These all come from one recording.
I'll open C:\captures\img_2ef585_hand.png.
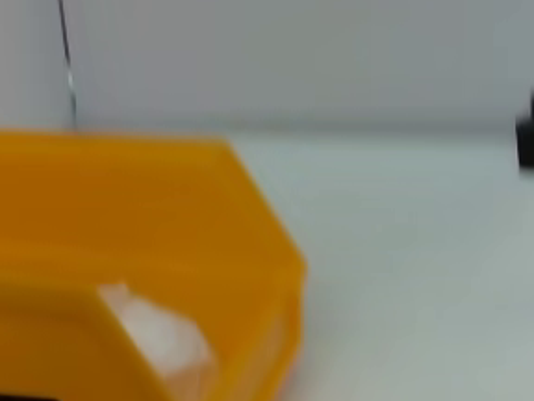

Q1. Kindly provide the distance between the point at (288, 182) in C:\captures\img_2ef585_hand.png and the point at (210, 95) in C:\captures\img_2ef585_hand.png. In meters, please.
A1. About 0.127m apart.

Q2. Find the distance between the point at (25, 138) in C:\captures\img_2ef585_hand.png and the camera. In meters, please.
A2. Estimated at 0.513m.

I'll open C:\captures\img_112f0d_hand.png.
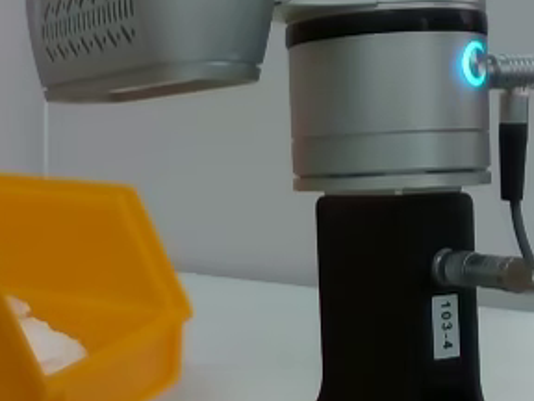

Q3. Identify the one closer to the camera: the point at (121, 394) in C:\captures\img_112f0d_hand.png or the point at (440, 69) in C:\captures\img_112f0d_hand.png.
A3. That's the point at (440, 69) in C:\captures\img_112f0d_hand.png.

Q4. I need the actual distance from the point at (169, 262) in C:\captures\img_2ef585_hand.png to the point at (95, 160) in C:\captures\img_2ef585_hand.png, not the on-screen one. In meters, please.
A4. I'd say 0.058m.

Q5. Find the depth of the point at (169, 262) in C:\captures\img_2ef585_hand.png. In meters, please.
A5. 0.514m, roughly.

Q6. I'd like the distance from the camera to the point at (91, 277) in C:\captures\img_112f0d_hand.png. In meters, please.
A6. Approximately 0.564m.

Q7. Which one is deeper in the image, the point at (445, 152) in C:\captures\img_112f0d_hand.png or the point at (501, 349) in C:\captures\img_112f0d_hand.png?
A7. I'd go with the point at (501, 349) in C:\captures\img_112f0d_hand.png.

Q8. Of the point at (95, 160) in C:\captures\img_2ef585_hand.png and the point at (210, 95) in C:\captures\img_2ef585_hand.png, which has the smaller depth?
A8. The point at (95, 160) in C:\captures\img_2ef585_hand.png is nearer.

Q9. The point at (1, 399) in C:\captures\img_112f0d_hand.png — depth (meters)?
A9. About 0.447m from the camera.

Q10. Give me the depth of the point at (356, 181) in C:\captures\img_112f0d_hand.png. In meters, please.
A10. The point at (356, 181) in C:\captures\img_112f0d_hand.png sits about 0.276m away.

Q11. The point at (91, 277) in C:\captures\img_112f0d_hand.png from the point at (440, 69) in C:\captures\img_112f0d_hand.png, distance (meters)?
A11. 0.326m

